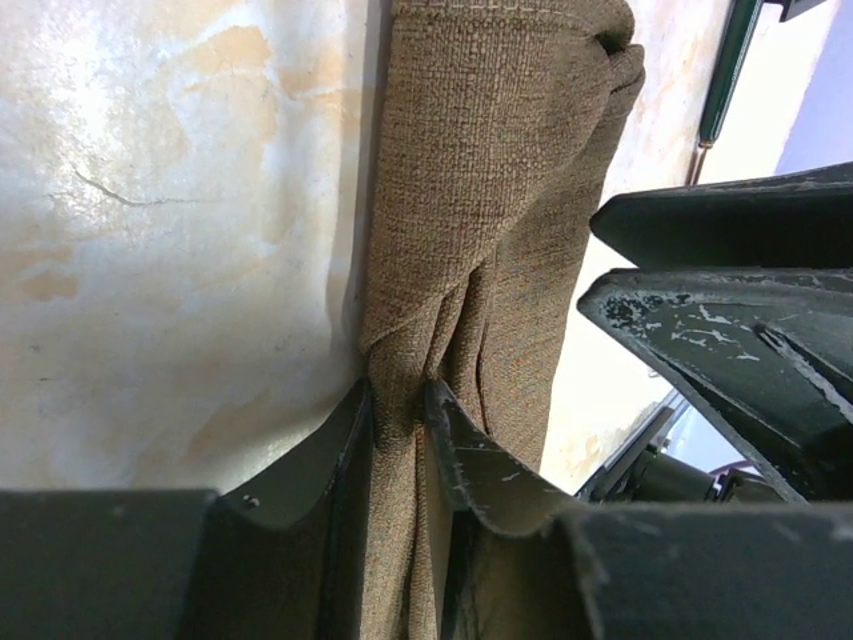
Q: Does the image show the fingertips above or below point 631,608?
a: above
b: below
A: a
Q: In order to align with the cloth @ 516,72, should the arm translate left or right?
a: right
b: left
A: a
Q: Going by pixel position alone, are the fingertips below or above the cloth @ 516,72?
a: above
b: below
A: b
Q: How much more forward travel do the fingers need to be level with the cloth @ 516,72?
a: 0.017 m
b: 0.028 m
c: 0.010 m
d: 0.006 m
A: b
